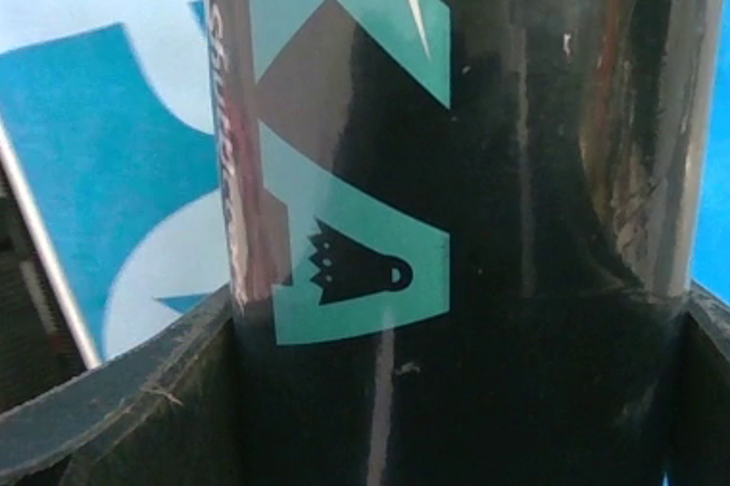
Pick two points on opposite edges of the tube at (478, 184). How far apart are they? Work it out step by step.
Actual size ≈ 5.7 cm
Edge pixels: (223, 184), (698, 184)
Apparent size = 698 − 223 = 475 px
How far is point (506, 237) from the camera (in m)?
0.088
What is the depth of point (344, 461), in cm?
10.1
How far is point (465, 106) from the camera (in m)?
0.083
